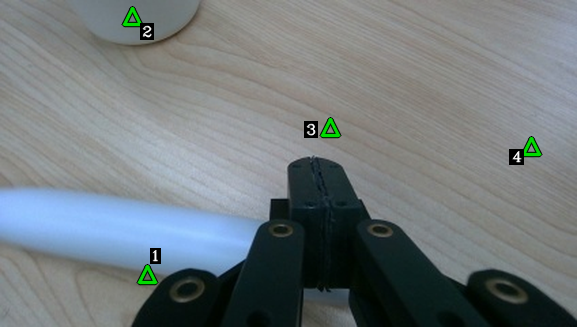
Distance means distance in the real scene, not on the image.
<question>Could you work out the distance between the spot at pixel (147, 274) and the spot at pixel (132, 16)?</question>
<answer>The actual distance between the spot at pixel (147, 274) and the spot at pixel (132, 16) is close to 12.7 cm.</answer>
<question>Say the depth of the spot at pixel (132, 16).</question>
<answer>The camera sees the spot at pixel (132, 16) at a depth of 15.1 cm.</answer>
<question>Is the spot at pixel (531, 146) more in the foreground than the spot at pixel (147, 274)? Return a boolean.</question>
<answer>False</answer>
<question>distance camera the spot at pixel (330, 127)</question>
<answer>The spot at pixel (330, 127) has a depth from the camera of 14.7 cm.</answer>
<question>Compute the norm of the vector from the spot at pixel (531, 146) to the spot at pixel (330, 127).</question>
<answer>The spot at pixel (531, 146) and the spot at pixel (330, 127) are 9.9 cm apart.</answer>
